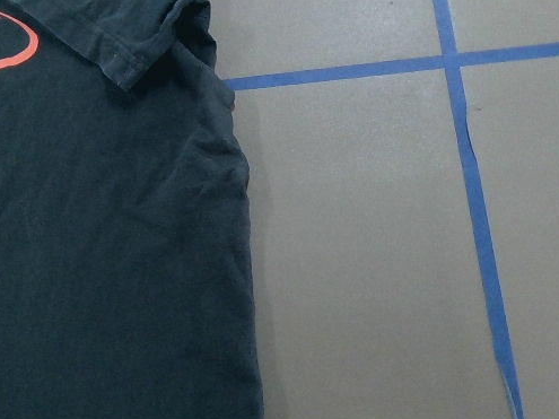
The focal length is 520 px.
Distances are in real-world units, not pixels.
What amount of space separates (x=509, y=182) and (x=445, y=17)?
12.6cm

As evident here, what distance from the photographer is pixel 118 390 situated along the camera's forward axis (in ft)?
1.001

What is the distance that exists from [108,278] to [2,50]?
0.200 meters

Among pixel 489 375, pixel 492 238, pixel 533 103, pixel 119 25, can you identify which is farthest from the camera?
pixel 119 25

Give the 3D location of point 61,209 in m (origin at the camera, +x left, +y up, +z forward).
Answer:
(0.144, 0.000, 0.342)

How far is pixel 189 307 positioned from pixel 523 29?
28.7 centimetres

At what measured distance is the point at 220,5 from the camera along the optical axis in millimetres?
387

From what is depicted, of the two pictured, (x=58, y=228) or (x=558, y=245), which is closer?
(x=558, y=245)

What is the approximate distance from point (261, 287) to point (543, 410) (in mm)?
168

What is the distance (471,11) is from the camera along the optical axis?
0.362 m

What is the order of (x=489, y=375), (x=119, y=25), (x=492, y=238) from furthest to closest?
(x=119, y=25) → (x=492, y=238) → (x=489, y=375)

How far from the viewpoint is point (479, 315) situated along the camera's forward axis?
30.2 cm

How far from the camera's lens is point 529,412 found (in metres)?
0.285

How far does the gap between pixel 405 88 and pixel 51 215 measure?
0.250 m

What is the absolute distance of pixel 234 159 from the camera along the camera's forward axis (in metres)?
0.337

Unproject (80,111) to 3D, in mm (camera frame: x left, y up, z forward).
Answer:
(140, 69, 364)

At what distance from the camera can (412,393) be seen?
0.960 feet

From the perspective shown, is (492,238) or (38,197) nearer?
(492,238)

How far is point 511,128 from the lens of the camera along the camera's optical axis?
334 millimetres

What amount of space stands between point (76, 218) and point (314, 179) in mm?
158

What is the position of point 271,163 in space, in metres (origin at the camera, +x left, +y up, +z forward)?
(0.005, 0.031, 0.344)

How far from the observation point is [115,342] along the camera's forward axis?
0.314 metres

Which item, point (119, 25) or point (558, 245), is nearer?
point (558, 245)
